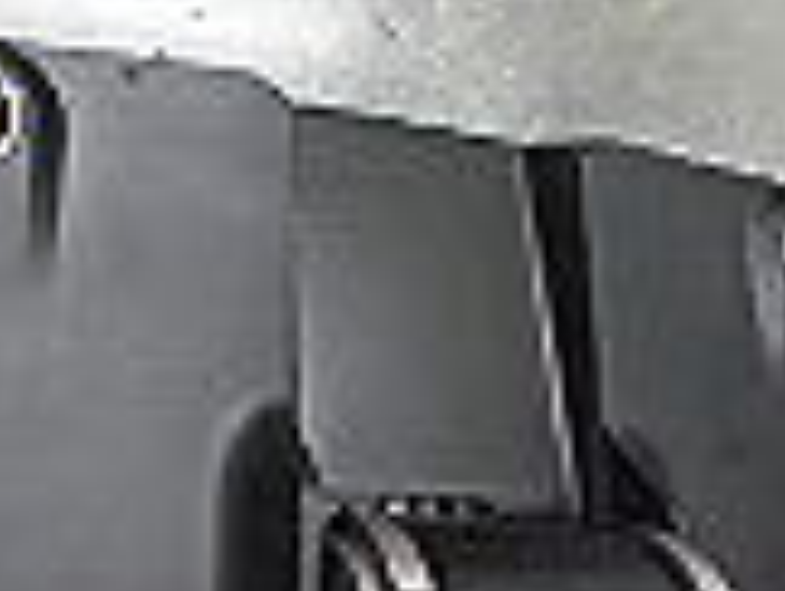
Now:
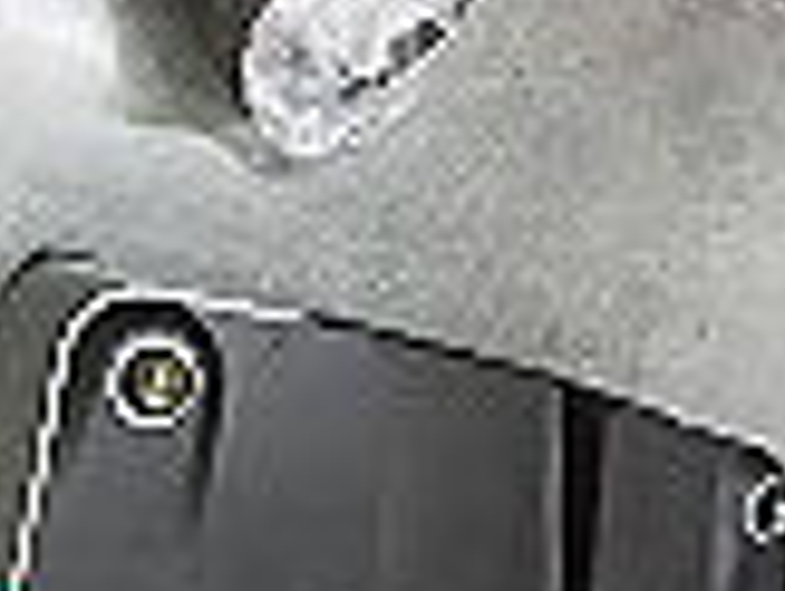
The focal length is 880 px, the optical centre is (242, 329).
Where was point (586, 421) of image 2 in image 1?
[564, 170]
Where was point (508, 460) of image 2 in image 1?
[470, 228]
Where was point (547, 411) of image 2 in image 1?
[512, 180]
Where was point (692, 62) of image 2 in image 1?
out of view
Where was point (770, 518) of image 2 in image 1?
out of view
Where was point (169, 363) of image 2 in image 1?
out of view
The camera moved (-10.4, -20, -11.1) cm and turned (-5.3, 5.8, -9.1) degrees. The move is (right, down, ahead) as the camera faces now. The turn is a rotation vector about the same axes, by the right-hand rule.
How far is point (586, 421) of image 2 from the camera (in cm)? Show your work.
Match in image 1: (564, 170)
Lens distortion: small
Without the rotation = (564, 170) rotated by (5.3, -5.8, 9.1) degrees = (498, 137)
Shift in y = 137 − 421 = -284 px
Pixels from centre = 137 − 329 = -192 px
Depth = (focal length × move down − pixels from centre × move ahead) / shift = (880 × (-20) − (-192) × (-11.1)) / (-284) = (-17600 − 2131.2) / (-284) = -19731.2 / (-284) = 69.5 cm
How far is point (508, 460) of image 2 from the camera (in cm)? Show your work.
Match in image 1: (470, 228)
Lens distortion: small
Without the rotation = (470, 228) rotated by (5.3, -5.8, 9.1) degrees = (399, 178)
Shift in y = 178 − 460 = -282 px
Pixels from centre = 178 − 329 = -151 px
Depth = (focal length × move down − pixels from centre × move ahead) / shift = (880 × (-20) − (-151) × (-11.1)) / (-282) = (-17600 − 1676.1) / (-282) = -19276.1 / (-282) = 68.4 cm
